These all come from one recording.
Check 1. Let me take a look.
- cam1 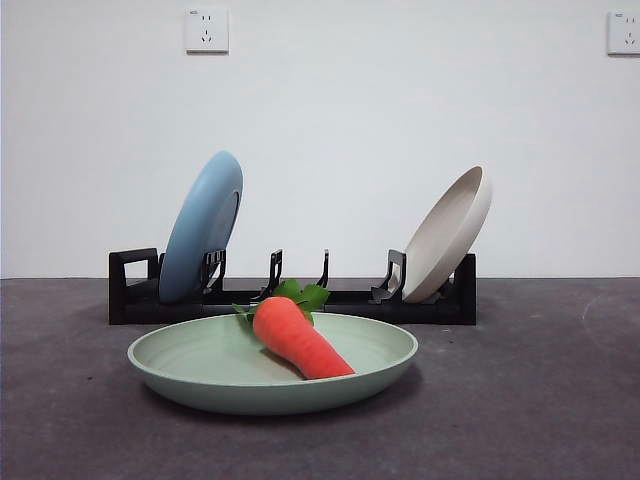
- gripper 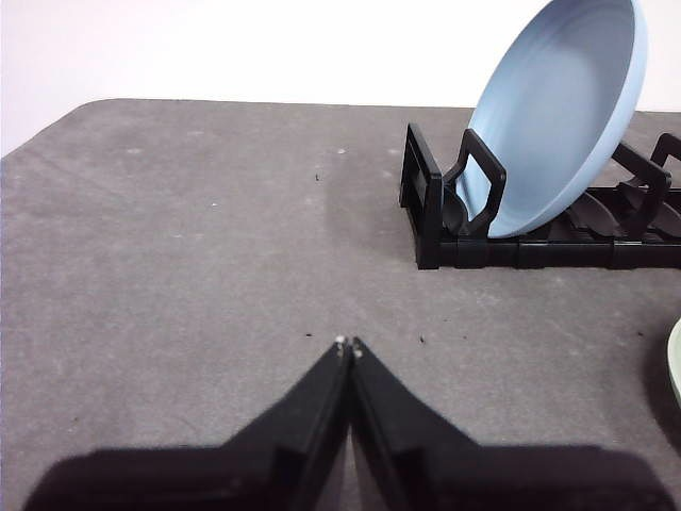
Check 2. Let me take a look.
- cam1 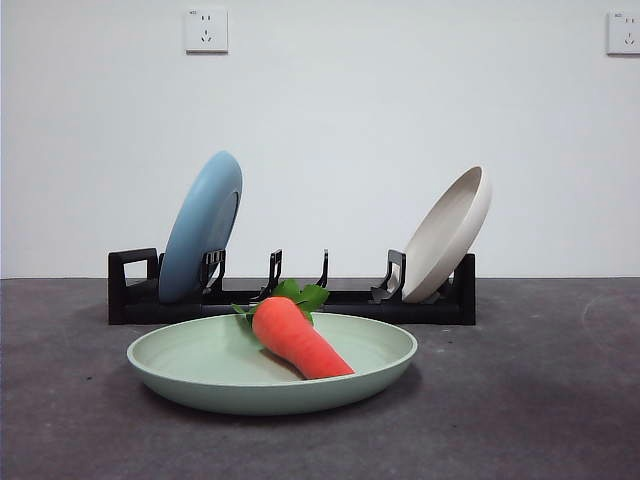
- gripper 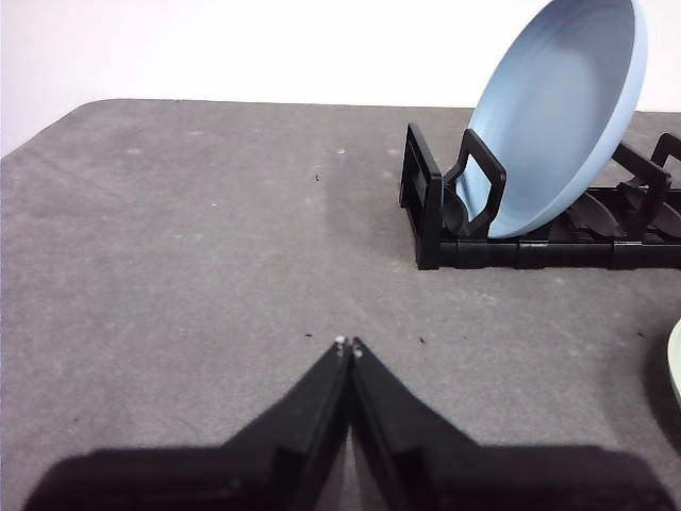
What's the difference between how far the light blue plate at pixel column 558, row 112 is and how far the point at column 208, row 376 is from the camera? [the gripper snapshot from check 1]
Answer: About 3.9 in
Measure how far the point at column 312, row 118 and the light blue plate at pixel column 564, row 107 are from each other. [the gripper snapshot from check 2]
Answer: About 14.8 in
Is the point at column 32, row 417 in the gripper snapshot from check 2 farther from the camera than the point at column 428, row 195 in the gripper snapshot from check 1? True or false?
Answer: False
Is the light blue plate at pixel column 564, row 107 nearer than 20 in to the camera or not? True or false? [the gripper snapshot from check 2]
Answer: True
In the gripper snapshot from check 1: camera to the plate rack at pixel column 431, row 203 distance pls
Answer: About 13.8 in
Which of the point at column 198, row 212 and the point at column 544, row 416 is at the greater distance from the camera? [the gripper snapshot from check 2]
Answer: The point at column 198, row 212
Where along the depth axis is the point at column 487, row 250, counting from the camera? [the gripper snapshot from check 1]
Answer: About 14.6 in
